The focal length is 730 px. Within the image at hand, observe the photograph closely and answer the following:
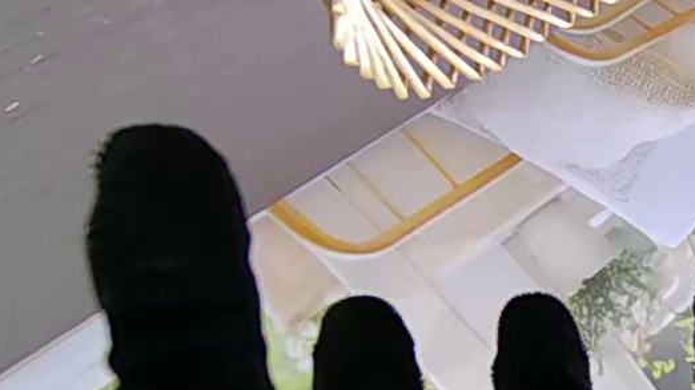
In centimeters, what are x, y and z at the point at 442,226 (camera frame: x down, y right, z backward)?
(2.4, 7.4, -55.8)

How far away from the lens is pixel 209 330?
0.259ft

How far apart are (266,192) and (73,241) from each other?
0.143m

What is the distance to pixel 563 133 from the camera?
584 mm

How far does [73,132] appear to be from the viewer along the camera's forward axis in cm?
33.6

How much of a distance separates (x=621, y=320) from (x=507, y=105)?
0.196m

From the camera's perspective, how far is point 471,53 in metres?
0.318

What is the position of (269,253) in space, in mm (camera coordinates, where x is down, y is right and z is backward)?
(42, -51, -548)

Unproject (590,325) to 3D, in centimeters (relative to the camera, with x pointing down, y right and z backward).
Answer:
(9.8, 18.3, -52.5)

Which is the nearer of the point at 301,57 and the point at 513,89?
the point at 301,57

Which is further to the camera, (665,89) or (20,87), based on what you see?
(665,89)

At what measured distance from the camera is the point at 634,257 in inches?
21.74

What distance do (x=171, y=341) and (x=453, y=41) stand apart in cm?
25.3

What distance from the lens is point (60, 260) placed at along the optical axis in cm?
42.2

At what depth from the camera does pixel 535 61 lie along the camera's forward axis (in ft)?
1.965

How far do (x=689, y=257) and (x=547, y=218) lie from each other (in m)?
0.128

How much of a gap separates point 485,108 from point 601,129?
3.94 inches

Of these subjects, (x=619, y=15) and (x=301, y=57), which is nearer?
(x=301, y=57)

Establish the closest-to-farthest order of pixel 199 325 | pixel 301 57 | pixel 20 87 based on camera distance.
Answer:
pixel 199 325 < pixel 20 87 < pixel 301 57

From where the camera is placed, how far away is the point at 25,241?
15.16 inches

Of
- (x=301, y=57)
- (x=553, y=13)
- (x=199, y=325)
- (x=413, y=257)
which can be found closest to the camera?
(x=199, y=325)

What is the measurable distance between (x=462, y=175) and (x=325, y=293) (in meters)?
0.142

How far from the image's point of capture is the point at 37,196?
1.177ft
